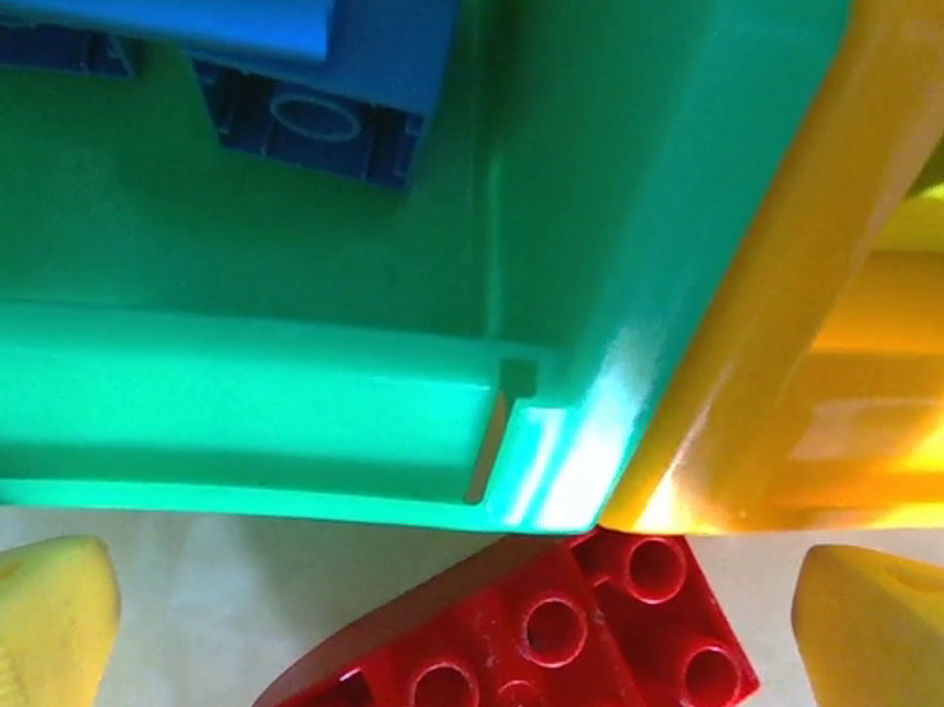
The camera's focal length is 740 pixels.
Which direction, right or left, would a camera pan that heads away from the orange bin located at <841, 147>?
left

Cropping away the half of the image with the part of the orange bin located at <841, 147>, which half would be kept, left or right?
left

